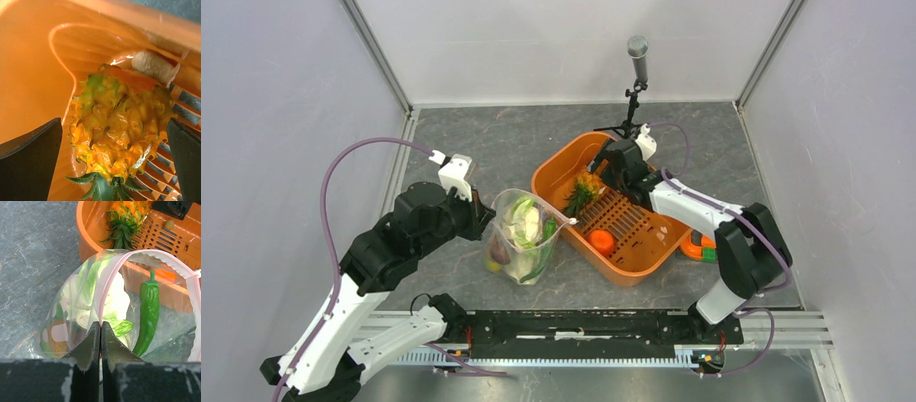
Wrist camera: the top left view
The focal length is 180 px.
How far apart are the fingertips and the pineapple at (119, 130) (m)?
About 0.010 m.
